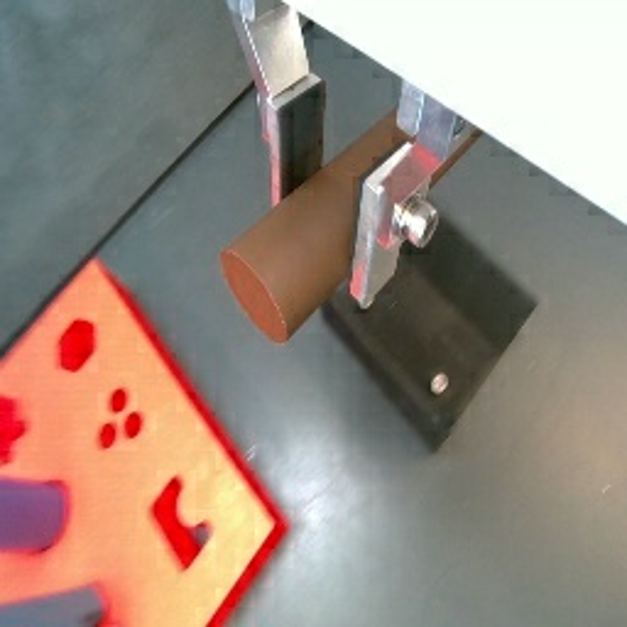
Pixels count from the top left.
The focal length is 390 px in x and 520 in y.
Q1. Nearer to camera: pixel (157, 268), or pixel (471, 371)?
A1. Pixel (471, 371) sits closer.

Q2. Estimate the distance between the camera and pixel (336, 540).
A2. About 0.277 metres from the camera.

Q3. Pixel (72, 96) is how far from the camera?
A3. Pixel (72, 96) sits about 0.353 metres away.

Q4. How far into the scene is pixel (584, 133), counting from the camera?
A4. Looks like 0.060 metres.

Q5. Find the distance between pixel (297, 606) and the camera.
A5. Approximately 0.269 metres.

